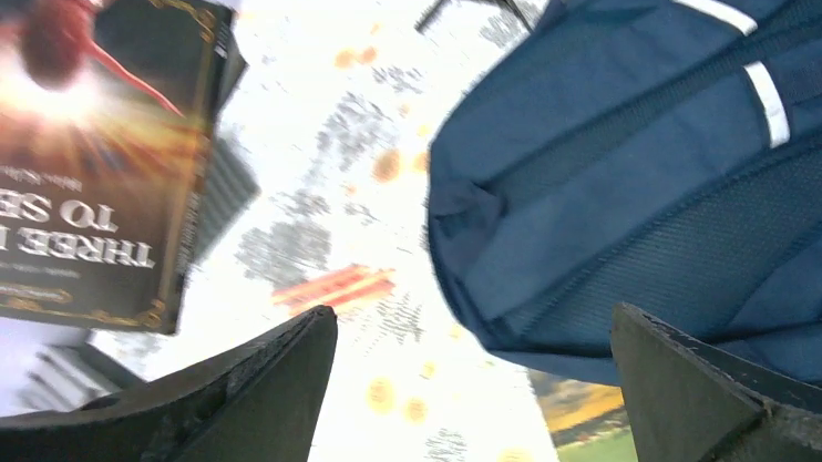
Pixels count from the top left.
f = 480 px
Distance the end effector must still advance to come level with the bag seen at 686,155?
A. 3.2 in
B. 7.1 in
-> B.
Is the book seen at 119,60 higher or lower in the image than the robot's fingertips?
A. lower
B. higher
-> B.
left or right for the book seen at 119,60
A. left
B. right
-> A.
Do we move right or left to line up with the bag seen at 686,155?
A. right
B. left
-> A.
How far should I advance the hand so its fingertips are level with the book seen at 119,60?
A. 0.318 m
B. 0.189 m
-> B.
